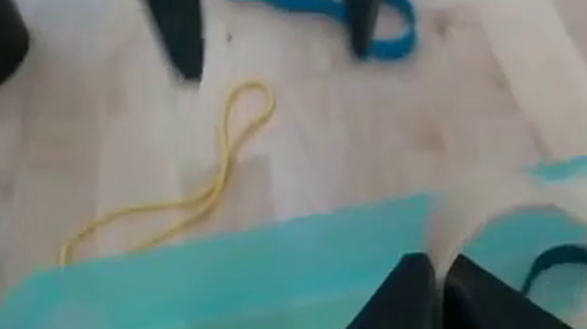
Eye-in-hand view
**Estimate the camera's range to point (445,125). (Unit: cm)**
Point (445,125) sits about 31.4 cm away.

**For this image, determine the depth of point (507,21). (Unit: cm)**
Roughly 34.7 cm from the viewpoint.

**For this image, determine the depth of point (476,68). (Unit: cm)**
Roughly 33.1 cm.

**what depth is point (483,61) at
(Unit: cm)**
33.3 cm, roughly.

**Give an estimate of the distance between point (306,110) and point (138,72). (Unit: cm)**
Around 11.2 cm, point to point.

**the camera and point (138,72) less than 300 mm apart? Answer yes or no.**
no

